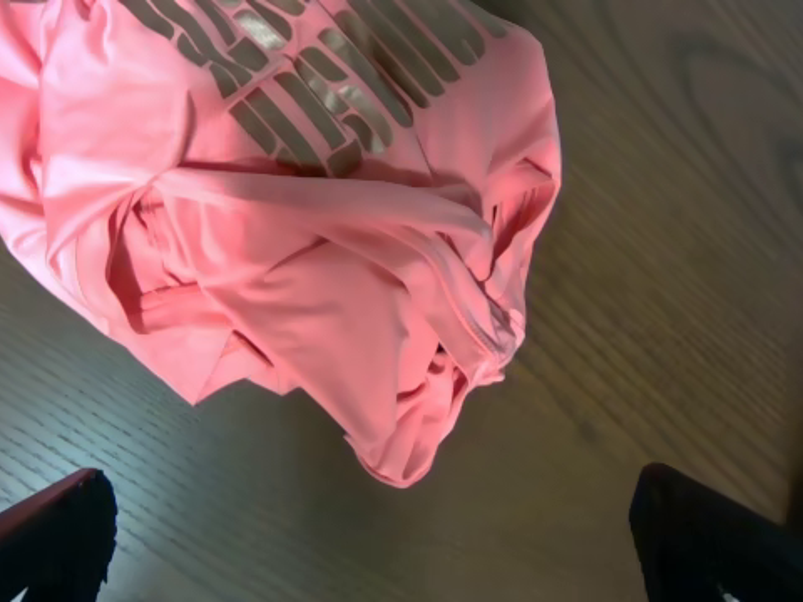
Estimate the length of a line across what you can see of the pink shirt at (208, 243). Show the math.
Actual size: about 27.2 cm
Opposite edges: (5, 243), (532, 243)
Apparent size = 532 - 5 = 527 px
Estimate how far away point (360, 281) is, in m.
0.262
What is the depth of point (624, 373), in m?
0.350
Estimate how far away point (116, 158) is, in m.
0.229
